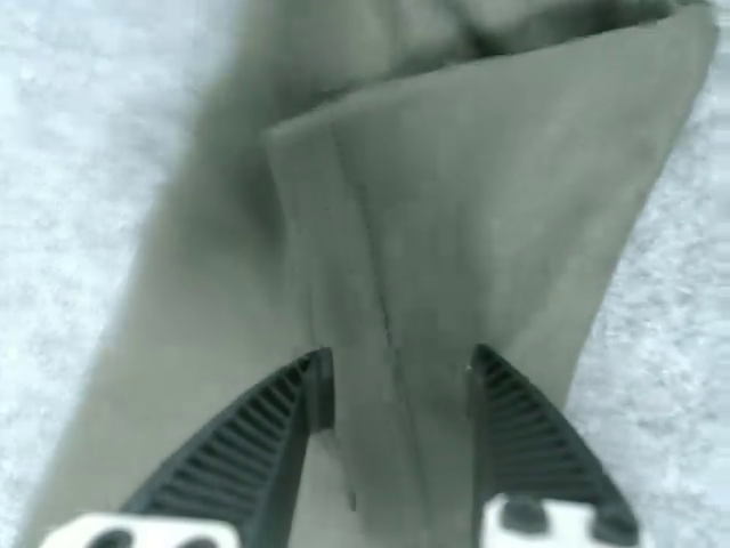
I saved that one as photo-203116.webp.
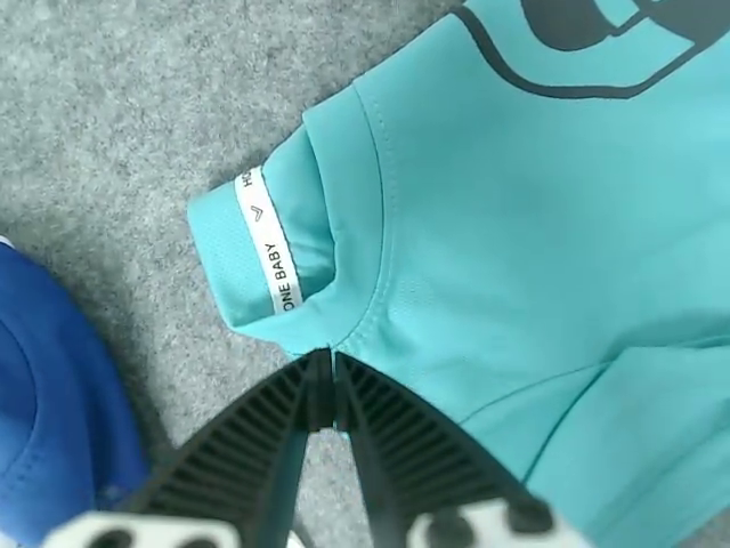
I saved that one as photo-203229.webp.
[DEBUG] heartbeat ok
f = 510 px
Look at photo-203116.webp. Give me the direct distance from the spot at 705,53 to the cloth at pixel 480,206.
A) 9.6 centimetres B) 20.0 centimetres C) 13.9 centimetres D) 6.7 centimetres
D)
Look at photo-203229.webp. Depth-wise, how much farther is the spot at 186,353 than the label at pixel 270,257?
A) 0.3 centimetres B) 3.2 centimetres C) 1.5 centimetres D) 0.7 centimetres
B)
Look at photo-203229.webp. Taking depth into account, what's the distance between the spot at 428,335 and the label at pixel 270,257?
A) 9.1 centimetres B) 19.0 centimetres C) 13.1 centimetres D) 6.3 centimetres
D)
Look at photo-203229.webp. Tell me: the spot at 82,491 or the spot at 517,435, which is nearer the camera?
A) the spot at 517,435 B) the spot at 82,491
B)
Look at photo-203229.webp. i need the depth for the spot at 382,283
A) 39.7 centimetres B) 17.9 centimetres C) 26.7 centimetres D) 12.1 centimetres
B)
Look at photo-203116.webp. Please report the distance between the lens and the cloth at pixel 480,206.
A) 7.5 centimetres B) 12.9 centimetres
B)
